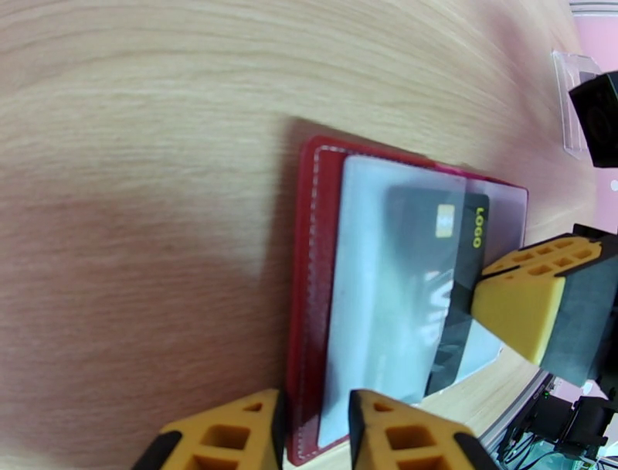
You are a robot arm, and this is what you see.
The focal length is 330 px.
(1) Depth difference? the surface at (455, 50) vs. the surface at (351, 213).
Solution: 1.2 inches
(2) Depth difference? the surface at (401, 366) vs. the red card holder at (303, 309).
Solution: 1.0 inches
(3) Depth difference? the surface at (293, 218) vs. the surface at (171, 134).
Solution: 0.8 inches
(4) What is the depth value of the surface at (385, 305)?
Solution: 3.8 inches
